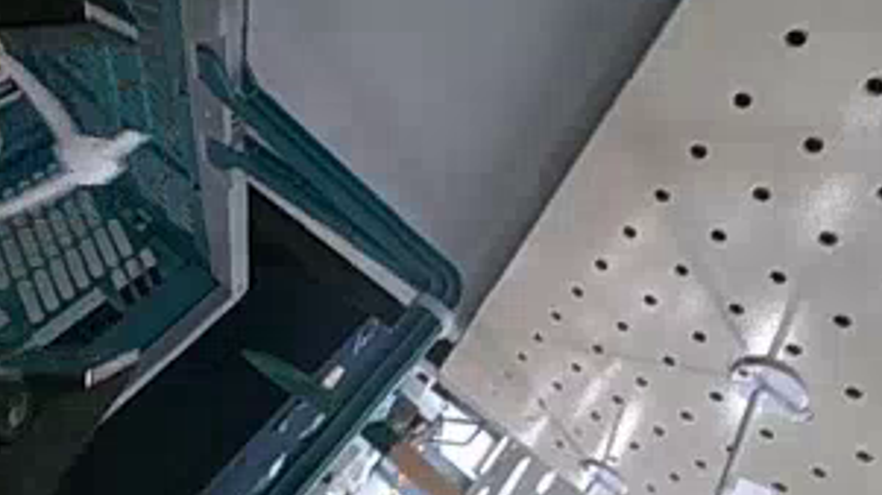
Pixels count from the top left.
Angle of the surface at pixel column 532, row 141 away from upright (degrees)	90
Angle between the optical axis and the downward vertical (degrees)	56
